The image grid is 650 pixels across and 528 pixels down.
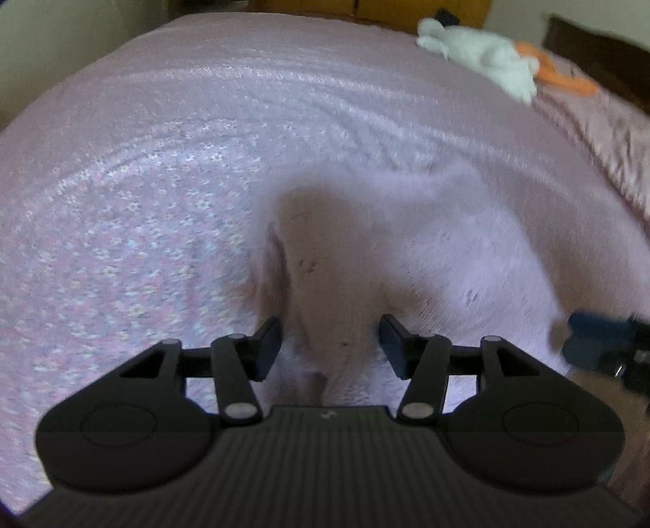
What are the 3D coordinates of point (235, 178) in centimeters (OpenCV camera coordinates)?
(-8.8, -7.0, 27.2)

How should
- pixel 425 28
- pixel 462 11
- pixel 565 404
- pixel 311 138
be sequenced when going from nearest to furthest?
pixel 565 404 → pixel 311 138 → pixel 425 28 → pixel 462 11

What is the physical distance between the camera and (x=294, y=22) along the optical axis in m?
0.863

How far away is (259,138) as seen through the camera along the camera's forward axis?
1.044 feet

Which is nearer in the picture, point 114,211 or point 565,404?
point 565,404

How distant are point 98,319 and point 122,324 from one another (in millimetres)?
21

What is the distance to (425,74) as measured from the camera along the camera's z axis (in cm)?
64.7

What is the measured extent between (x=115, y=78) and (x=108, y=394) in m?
0.626

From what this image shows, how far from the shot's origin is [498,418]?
0.051 metres

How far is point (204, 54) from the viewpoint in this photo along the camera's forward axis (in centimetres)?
50.6

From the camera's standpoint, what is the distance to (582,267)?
29.5 cm

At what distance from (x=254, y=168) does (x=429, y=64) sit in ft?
2.485

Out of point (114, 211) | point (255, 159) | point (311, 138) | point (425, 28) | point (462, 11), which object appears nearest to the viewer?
point (114, 211)

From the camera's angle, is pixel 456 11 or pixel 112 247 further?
pixel 456 11

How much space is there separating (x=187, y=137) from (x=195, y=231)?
0.145 meters

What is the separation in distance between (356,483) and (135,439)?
44 millimetres

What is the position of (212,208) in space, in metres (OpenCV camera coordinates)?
(-0.099, -0.038, 0.246)

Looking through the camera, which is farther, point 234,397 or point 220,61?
point 220,61

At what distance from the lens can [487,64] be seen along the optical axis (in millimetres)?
775

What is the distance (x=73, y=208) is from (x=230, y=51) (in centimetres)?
50.3

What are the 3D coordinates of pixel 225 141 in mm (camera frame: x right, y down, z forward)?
(-112, -121, 304)

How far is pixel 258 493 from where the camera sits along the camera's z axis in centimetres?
3.7

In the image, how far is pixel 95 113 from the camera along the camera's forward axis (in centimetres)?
32.0
